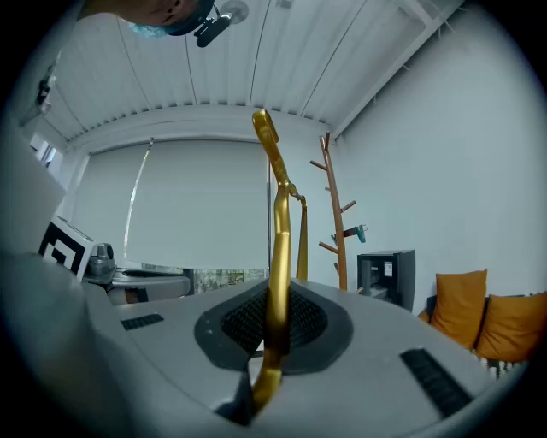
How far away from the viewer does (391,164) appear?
1.04m

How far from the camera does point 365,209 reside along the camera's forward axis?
1.41 meters

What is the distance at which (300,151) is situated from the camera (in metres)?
1.59

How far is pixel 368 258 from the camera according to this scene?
952 millimetres

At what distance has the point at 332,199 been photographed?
22.32 inches

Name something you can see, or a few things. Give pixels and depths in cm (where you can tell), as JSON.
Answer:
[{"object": "black cabinet", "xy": [387, 276], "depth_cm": 74.6}, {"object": "coat stand", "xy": [338, 212], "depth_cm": 54.5}, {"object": "hanger", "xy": [278, 223]}]

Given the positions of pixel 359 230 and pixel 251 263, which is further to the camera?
pixel 251 263

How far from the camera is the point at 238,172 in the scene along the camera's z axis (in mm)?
1562

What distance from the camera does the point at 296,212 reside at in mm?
1381

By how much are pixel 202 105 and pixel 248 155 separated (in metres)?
1.01

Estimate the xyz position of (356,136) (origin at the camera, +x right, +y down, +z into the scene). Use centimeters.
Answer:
(108.7, -110.0, 146.3)

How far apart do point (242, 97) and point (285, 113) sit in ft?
2.11

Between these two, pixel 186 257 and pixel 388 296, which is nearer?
pixel 388 296

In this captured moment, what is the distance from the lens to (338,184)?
163.8 cm

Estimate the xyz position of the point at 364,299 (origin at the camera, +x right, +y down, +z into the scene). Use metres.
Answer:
(0.052, 0.050, 0.061)

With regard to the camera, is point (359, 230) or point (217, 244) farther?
point (217, 244)

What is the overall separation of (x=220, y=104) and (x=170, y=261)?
2.10m

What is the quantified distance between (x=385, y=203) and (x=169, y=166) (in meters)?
2.62
